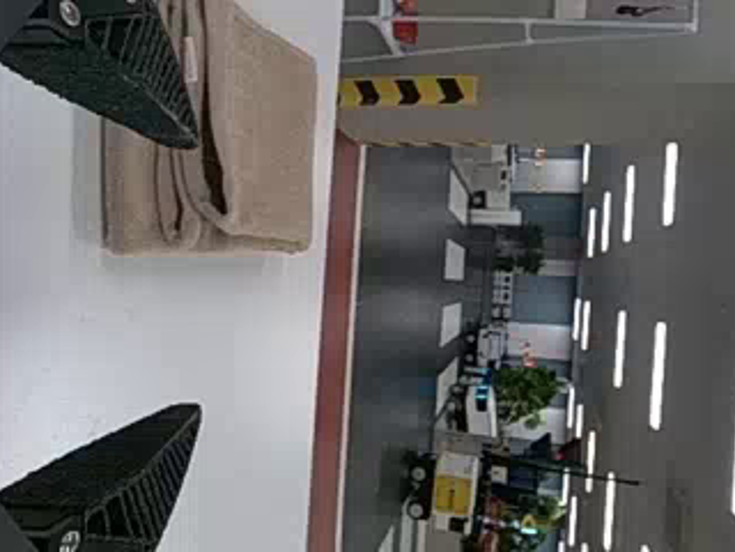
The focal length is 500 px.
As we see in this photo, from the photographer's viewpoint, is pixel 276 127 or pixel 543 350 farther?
pixel 543 350

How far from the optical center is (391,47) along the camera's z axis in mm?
2023

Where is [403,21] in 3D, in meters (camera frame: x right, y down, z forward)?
(0.144, -1.016, 1.976)

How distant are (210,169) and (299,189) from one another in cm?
11.0

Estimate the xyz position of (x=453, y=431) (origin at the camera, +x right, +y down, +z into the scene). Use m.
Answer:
(1.145, 2.046, 6.528)

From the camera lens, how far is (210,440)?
427mm

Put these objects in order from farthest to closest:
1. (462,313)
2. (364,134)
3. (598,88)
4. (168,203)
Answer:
(462,313) → (364,134) → (598,88) → (168,203)

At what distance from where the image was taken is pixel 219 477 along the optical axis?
44.6 centimetres

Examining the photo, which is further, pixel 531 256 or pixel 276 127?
pixel 531 256

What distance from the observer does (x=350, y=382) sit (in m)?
3.390

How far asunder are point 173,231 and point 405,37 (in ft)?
6.325

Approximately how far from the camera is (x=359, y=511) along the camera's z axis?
371.5 centimetres

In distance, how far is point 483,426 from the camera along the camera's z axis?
6671 millimetres

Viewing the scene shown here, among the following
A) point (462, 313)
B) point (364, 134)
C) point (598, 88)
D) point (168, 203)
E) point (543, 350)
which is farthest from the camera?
point (543, 350)

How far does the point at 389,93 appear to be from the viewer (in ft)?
7.269

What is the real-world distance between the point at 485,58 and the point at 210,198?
2.016 m

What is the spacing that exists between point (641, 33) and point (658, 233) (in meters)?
5.014

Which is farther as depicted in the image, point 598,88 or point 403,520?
point 403,520

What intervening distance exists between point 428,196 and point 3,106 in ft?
17.222

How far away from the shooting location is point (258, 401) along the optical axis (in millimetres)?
500

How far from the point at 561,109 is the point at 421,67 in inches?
25.63

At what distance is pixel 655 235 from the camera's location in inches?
241.97

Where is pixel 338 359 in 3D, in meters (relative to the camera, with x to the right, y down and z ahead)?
(-0.174, 0.524, 3.145)
